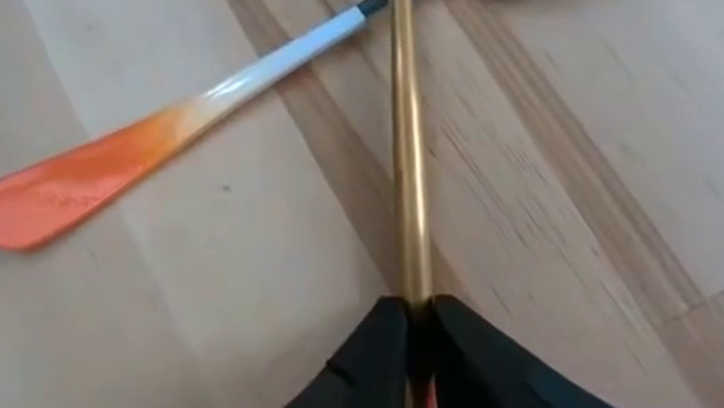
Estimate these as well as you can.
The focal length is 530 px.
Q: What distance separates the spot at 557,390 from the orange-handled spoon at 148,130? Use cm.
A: Around 10.1 centimetres.
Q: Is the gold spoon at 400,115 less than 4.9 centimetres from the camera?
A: No.
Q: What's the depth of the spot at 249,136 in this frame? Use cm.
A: Around 12.3 centimetres.
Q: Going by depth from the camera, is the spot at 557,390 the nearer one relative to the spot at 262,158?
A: Yes.
